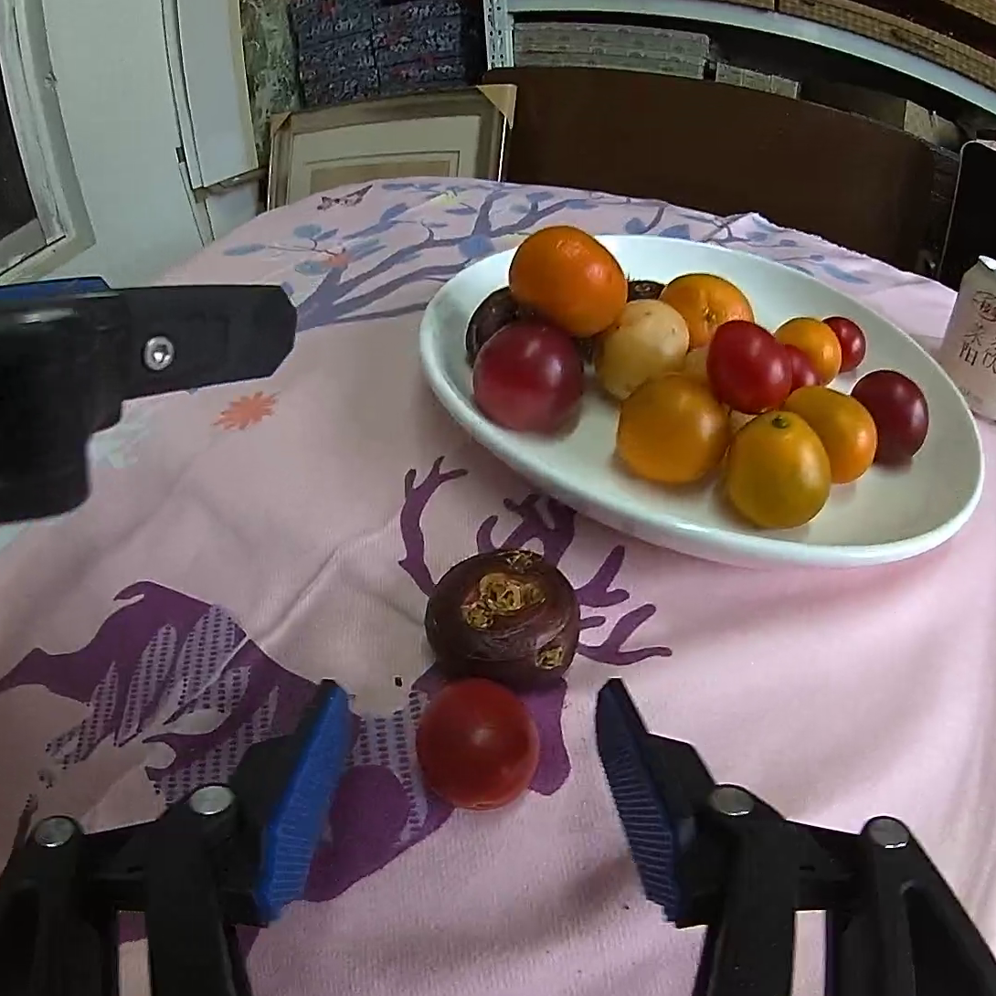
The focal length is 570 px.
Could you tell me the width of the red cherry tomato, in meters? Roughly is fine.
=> 0.03 m
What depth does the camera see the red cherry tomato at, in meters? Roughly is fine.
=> 0.12 m
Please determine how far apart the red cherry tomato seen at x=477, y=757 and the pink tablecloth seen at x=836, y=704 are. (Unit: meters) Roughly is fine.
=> 0.11 m
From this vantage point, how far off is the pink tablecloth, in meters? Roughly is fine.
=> 0.14 m
